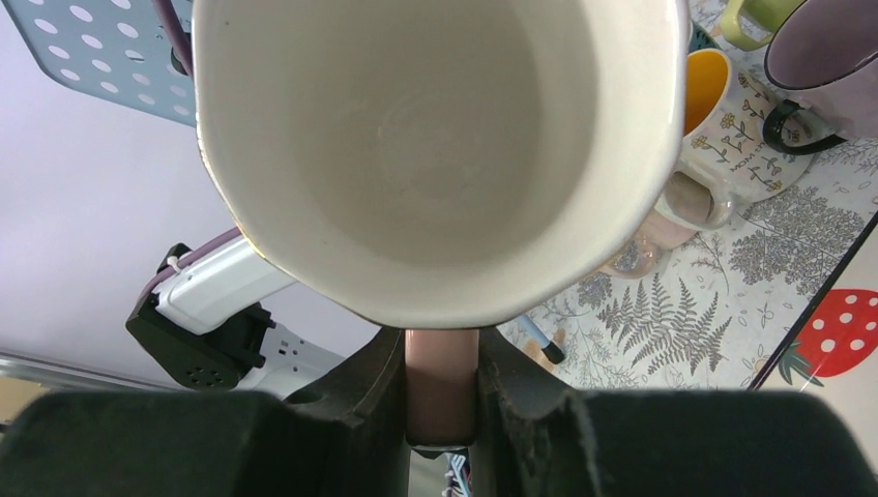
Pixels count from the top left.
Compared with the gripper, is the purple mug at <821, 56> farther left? No.
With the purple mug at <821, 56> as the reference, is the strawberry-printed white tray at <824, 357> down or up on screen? down
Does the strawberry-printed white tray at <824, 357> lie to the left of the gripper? No.
